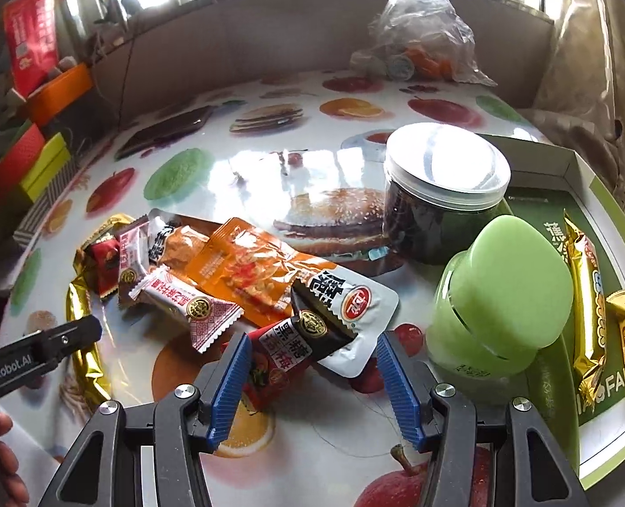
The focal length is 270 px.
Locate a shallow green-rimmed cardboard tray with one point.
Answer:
(602,448)

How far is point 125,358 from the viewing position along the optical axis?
0.450 ft

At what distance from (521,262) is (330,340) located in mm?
82

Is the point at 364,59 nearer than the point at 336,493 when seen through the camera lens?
No

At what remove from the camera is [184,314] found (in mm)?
130

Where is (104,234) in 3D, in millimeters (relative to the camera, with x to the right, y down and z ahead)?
(-181, -19, 187)

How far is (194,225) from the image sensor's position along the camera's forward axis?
0.619 feet

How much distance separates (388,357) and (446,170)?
89mm

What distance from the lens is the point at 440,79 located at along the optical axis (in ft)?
1.187

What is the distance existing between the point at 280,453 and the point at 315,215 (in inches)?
5.81

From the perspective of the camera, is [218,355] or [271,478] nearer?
[271,478]

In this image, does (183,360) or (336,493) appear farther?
(183,360)

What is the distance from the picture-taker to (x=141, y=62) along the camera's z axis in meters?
0.398

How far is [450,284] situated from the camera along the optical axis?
3.63 inches

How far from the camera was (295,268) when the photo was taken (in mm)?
153

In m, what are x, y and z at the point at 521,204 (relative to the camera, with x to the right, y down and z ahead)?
(0.165, -0.041, 0.169)

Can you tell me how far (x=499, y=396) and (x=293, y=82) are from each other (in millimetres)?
485

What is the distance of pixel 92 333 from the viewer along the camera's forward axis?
0.422 ft
